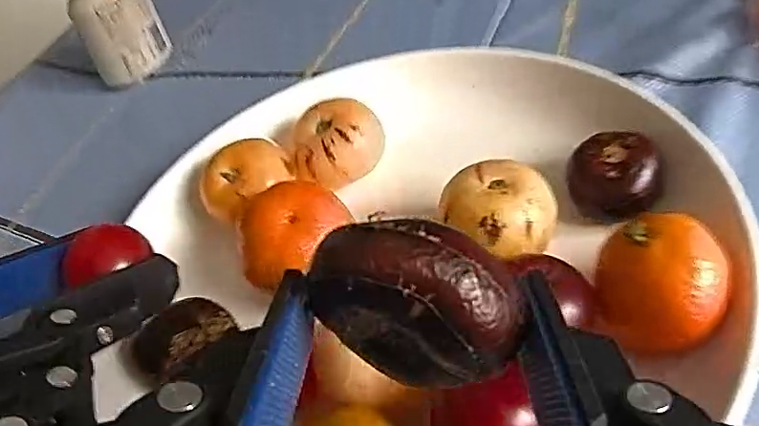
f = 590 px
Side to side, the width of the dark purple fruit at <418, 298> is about 1.7 inches.
